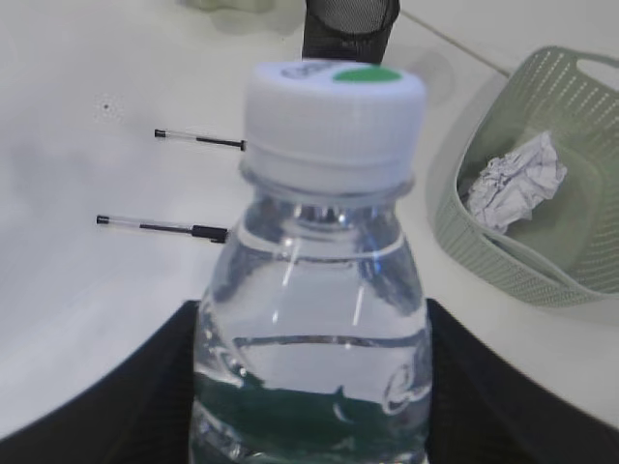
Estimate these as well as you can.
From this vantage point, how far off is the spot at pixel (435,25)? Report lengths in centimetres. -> About 54.9 centimetres.
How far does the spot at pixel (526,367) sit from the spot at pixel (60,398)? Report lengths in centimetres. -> approx 36.8 centimetres
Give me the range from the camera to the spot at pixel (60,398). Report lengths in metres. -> I'd say 0.361 metres.
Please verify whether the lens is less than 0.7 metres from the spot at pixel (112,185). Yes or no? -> Yes.
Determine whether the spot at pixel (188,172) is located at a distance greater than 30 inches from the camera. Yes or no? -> No.
